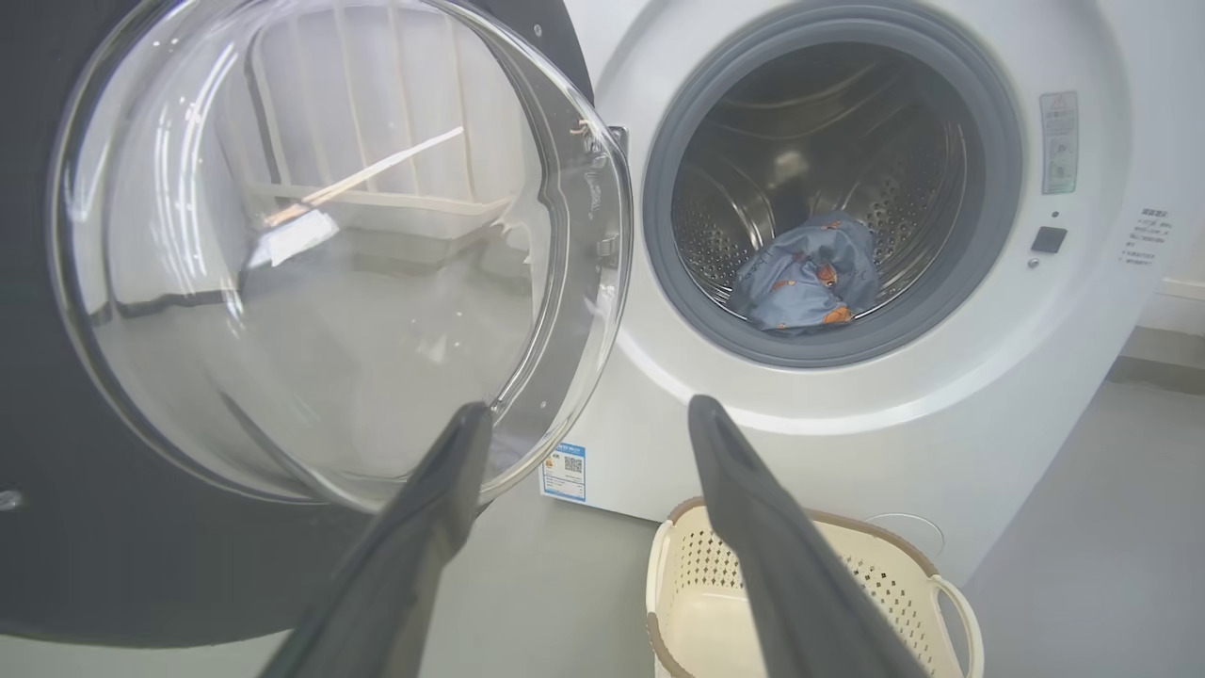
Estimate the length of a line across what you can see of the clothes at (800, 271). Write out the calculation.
Actual span ≈ 12.3 cm
Edges: (781, 233), (828, 324)
Apparent span = √((828 − 781)² + (324 − 233)²) = 102 px
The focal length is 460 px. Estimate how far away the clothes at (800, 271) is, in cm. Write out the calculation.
Depth = focal length × actual span ÷ apparent span = 460 × 12.3 ÷ 102 = 55.5 cm
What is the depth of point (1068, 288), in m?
0.39
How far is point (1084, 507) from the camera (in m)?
0.73
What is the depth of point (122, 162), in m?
0.15
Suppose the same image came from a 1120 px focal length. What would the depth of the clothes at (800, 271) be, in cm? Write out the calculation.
Depth = focal length × actual span ÷ apparent span = 1120 × 12.3 ÷ 102 = 135.1 cm
